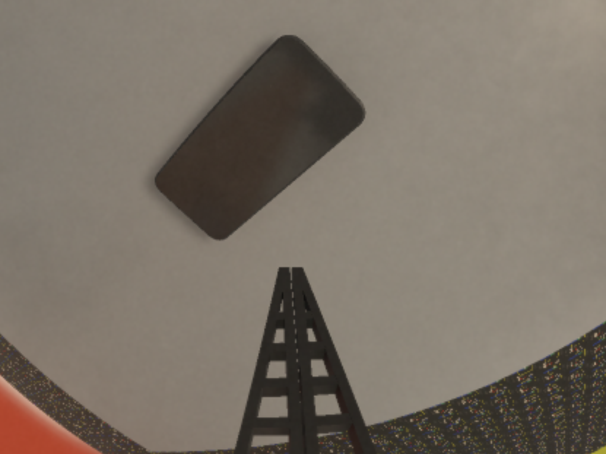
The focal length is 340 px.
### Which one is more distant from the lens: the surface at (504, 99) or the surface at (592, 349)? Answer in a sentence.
The surface at (592, 349), it's more distant.

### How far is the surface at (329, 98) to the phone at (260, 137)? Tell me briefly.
5 centimetres or so.

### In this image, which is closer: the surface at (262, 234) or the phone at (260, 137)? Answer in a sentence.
The phone at (260, 137) sits closer.

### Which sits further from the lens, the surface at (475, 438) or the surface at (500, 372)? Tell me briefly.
The surface at (475, 438), I'd say.

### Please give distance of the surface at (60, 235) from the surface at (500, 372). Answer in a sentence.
I'd say 51 centimetres.

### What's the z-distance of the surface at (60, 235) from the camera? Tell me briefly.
About 29 centimetres.

